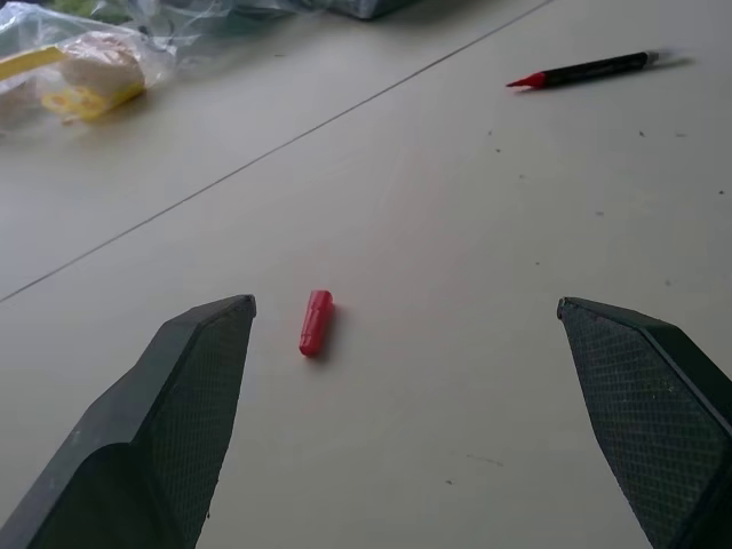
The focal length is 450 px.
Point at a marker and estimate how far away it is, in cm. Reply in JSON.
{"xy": [636, 62], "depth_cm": 31.8}
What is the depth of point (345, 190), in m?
0.278
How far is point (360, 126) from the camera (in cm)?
32.0
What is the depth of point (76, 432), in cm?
5.8
